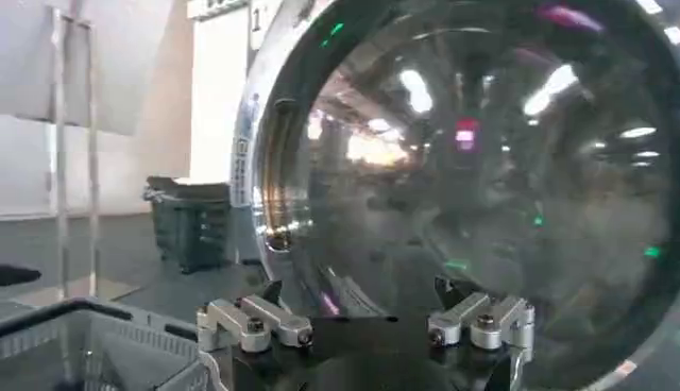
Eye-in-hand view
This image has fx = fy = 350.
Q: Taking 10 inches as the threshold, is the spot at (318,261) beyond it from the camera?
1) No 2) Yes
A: 2
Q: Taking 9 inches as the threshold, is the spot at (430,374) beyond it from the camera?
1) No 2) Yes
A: 1
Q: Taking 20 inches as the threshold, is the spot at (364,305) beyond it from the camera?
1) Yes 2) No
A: 2
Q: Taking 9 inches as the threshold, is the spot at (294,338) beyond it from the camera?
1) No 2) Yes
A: 1
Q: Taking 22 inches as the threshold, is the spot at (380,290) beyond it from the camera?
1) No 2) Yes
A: 1
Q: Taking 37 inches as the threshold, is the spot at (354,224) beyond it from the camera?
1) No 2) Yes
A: 1
